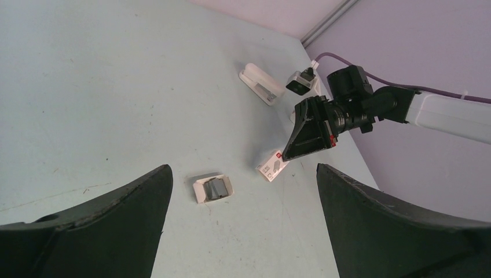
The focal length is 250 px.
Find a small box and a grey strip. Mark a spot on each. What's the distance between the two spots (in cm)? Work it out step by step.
Small box: at (273, 164), depth ≈ 43.7 cm
Grey strip: at (312, 33), depth ≈ 88.3 cm
Offset in the image plane ≈ 46.3 cm
Depth offset = 88.3 − 43.7 = 44.6 cm
Distance = √(offset in the image plane² + depth offset²) = √(46.3² + 44.6²) = 64.3 cm
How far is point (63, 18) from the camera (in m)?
0.359
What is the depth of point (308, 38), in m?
0.897
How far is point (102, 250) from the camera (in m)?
0.077
